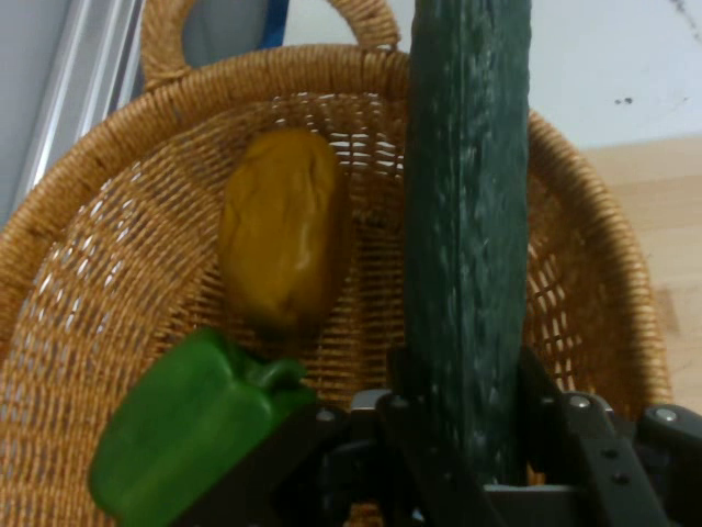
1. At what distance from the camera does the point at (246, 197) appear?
The point at (246, 197) sits about 263 millimeters away.
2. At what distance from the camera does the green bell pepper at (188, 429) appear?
The green bell pepper at (188, 429) sits about 222 millimeters away.
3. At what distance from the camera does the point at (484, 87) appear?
The point at (484, 87) sits about 157 millimeters away.
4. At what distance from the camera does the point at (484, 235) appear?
The point at (484, 235) sits about 154 millimeters away.
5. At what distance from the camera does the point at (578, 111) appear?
The point at (578, 111) sits about 316 millimeters away.
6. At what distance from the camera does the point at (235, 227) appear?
The point at (235, 227) sits about 259 millimeters away.
